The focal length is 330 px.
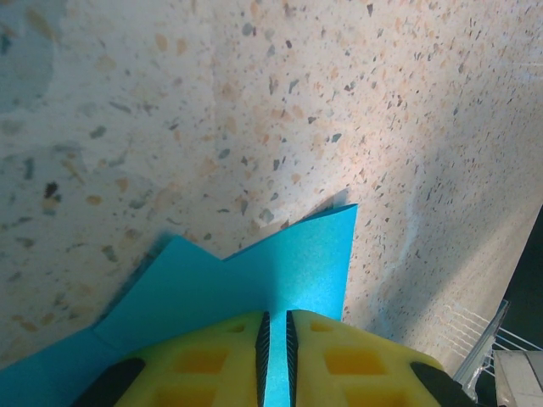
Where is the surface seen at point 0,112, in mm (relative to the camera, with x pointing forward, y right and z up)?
(40, -33, 11)

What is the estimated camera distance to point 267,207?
0.079 meters

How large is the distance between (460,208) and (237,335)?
0.164 m

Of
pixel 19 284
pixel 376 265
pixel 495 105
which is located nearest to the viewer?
pixel 19 284

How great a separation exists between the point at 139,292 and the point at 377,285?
109 mm

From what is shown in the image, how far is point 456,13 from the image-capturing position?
0.351 feet

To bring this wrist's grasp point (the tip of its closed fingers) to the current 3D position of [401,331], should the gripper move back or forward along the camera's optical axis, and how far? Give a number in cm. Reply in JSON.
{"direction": "forward", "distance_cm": 9.8}

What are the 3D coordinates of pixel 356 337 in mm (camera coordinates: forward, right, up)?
(71, 18, -29)

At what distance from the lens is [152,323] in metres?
0.066

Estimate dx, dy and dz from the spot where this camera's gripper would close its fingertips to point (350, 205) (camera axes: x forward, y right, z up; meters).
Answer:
(0.009, 0.023, 0.033)

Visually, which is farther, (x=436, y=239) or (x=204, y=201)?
(x=436, y=239)

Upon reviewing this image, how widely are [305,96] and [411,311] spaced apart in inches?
6.42

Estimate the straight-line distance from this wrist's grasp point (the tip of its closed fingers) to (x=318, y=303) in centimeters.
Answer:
2.1

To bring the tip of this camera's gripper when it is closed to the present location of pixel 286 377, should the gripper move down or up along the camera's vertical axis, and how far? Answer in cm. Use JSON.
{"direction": "down", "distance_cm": 2.5}

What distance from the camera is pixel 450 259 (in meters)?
0.212

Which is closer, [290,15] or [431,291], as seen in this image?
[290,15]

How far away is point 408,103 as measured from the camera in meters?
0.106

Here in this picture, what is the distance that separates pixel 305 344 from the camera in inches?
2.67

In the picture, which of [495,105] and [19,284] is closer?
[19,284]

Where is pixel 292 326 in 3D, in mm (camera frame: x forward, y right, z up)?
(80, 5, -30)

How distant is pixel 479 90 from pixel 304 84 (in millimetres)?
113

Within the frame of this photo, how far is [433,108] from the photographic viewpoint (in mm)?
120

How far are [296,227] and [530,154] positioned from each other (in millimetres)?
281

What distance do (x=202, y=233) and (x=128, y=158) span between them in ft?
0.073

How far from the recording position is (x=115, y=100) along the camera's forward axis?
4.9 cm

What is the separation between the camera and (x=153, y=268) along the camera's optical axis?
0.062 meters

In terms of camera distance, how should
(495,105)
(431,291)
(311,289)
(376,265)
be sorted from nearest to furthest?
(311,289) < (376,265) < (495,105) < (431,291)
